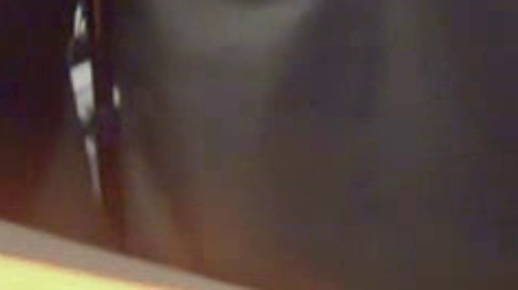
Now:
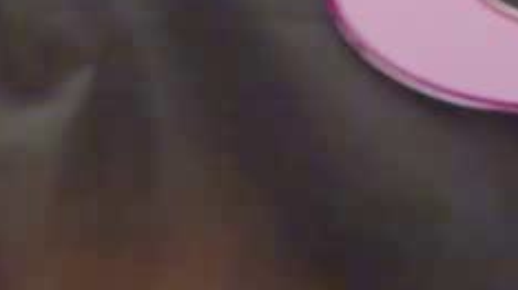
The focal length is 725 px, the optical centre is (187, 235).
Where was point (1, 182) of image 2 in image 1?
[206, 87]
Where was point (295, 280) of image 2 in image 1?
out of view
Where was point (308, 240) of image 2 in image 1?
out of view
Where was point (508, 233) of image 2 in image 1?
out of view
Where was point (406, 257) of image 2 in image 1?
out of view
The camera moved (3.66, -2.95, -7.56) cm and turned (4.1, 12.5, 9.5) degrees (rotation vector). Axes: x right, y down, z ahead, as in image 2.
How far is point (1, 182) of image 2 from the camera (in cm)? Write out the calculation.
In image 1: (206, 87)
Lens distortion: too large to triangulate
Depth by eye ≈ 67.2 cm
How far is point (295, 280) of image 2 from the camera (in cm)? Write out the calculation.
In image 1: out of view, so can't triangulate
Depth by eye ≈ 62.8 cm
